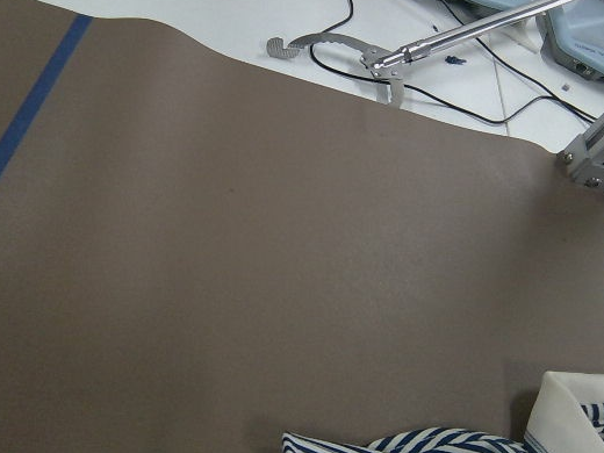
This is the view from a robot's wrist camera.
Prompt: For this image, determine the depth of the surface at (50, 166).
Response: 29.5 centimeters from the camera.

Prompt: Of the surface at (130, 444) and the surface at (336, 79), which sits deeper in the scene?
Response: The surface at (336, 79) is the more distant one.

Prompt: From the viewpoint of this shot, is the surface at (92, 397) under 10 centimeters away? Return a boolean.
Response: false

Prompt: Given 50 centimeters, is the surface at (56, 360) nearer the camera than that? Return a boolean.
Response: true

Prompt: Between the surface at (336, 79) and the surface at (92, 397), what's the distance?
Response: I get 42.3 centimeters.

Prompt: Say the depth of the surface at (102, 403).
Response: Its depth is about 23.7 centimeters.

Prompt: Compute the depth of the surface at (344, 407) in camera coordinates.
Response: Looks like 26.4 centimeters.

